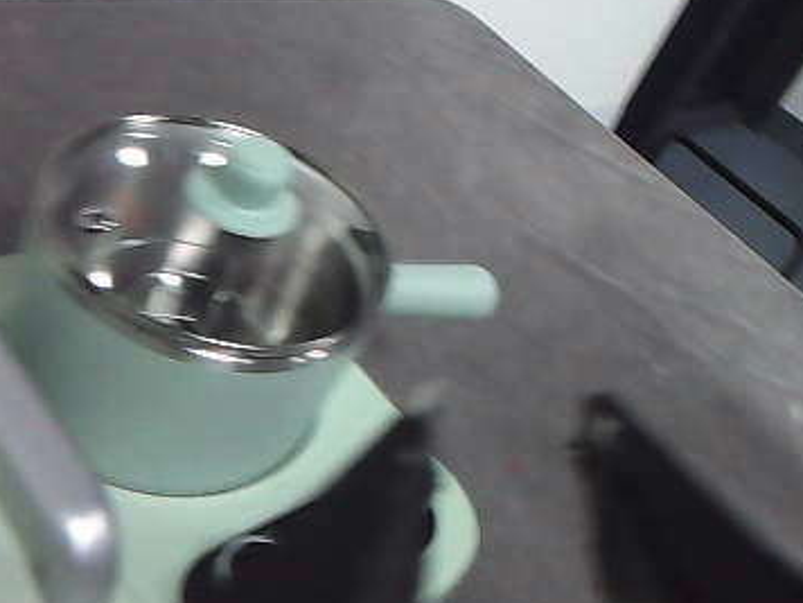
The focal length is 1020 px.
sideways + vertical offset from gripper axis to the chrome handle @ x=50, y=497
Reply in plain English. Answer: About 6.2 inches left and 6.0 inches down.
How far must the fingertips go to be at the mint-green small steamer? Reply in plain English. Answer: Around 13.6 inches, I'd say.
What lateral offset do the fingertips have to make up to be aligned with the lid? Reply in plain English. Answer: Maybe 5.7 inches left.
